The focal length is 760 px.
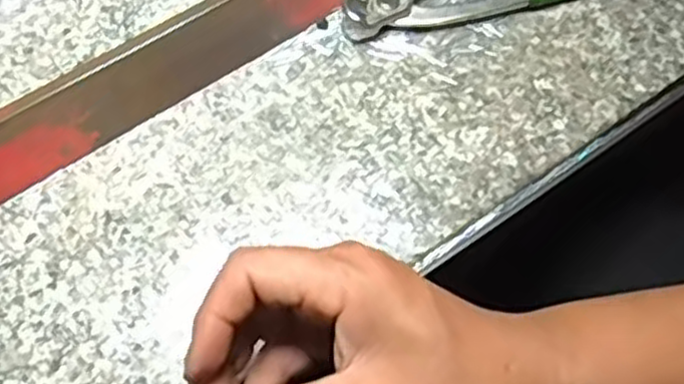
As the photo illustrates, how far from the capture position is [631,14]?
0.42 metres

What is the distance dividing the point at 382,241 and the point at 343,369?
110mm

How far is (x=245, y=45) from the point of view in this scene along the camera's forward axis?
1.317 ft

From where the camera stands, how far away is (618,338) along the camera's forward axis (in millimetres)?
290

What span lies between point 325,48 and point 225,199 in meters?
0.10

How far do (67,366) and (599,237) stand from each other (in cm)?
64.8

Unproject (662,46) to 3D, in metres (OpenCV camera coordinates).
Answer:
(0.175, -0.081, 0.418)

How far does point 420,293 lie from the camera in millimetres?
260

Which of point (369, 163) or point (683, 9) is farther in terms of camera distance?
point (683, 9)

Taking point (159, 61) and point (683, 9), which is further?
point (683, 9)

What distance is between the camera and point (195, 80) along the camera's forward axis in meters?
0.39

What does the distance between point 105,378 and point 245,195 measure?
10.2 centimetres

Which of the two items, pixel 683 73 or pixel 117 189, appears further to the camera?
pixel 683 73

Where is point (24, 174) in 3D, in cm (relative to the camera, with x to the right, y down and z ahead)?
(-15.7, -0.9, 36.8)

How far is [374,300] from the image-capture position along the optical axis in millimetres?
254

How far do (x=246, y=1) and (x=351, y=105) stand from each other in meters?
0.08

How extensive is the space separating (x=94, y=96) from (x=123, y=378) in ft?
0.44

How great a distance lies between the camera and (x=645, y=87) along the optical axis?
40.6 centimetres

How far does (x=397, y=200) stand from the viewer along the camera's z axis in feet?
1.22

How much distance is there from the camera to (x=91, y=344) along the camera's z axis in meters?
0.34

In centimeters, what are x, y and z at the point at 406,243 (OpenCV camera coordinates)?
(3.0, 2.3, 36.5)
